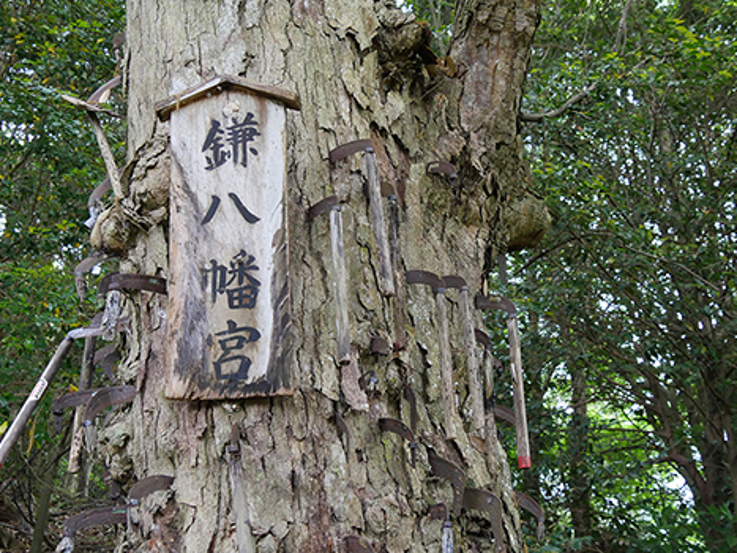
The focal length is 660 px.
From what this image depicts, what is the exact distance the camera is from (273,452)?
1381mm

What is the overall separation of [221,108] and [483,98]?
1200 mm

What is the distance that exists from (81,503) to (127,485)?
19.6 ft

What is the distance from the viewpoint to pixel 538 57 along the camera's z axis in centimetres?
645

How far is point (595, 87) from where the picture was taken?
171 inches

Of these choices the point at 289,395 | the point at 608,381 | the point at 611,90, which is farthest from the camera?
the point at 608,381

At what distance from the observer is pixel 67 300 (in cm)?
422

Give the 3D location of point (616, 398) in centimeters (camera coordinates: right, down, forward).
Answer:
(218, 108, 586)

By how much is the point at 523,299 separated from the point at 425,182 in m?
2.99

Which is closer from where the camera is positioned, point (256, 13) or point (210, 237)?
point (210, 237)

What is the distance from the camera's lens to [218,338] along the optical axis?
1.41 m

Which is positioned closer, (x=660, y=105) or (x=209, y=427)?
(x=209, y=427)

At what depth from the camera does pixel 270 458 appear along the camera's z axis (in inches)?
54.2

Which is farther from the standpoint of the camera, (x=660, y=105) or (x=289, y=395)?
(x=660, y=105)

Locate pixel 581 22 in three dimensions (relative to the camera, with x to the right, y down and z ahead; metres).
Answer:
(2.01, -2.40, 6.28)

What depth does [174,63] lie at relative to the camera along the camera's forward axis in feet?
5.82

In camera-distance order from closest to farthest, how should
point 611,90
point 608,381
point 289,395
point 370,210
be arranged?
1. point 289,395
2. point 370,210
3. point 611,90
4. point 608,381

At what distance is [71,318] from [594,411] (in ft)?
20.6

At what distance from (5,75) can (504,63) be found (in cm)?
508

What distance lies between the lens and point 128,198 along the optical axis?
1702 mm

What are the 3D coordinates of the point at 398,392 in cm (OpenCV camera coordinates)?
(7, 29, 163)

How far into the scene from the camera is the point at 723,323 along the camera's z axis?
4.91 metres

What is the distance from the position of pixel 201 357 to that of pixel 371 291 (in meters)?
0.46
